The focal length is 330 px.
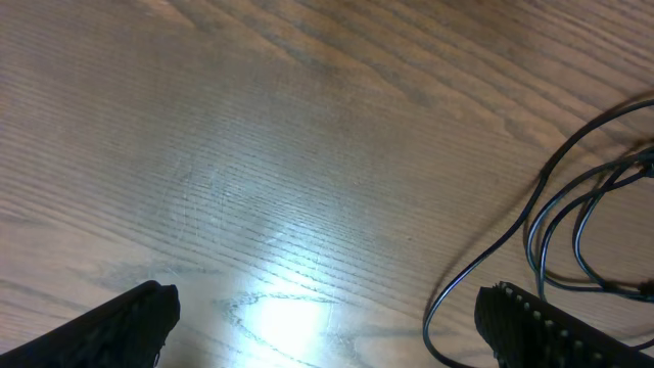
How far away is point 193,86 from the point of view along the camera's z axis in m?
0.243

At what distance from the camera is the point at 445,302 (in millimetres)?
300

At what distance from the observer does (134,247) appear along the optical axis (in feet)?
0.908

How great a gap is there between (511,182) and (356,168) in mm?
129

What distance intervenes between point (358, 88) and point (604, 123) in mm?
198

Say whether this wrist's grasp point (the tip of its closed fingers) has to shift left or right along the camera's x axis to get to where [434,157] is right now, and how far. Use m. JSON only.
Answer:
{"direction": "right", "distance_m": 0.084}

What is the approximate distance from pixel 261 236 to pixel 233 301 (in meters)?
0.068

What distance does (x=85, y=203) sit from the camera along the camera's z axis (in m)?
0.265

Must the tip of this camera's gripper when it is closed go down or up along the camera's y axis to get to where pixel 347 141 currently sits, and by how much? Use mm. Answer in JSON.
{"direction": "up", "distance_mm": 67}

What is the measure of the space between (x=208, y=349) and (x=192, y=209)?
138 mm

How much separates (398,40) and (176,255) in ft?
0.808

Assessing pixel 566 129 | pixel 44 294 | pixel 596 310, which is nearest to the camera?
pixel 566 129

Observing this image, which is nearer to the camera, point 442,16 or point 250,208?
point 442,16

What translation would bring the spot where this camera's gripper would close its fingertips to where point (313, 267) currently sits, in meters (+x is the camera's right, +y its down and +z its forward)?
(-0.013, 0.037, 0.191)

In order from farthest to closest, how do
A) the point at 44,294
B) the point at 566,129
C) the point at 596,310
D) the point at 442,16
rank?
1. the point at 596,310
2. the point at 44,294
3. the point at 566,129
4. the point at 442,16

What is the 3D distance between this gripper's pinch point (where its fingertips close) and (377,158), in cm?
17.9

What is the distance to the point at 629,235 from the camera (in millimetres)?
288

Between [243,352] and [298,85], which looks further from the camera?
[243,352]

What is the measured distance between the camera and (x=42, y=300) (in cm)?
28.8

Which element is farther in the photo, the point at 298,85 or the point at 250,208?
the point at 250,208

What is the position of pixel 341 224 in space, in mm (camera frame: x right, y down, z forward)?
(10, 33, 276)

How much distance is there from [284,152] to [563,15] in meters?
0.227

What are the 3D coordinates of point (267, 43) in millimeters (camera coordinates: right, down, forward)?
(-45, -101, 237)

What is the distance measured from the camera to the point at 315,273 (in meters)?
0.288

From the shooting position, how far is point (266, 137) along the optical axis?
0.255m

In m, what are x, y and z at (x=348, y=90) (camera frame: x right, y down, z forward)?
(0.014, -0.070, 0.247)

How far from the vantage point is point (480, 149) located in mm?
262
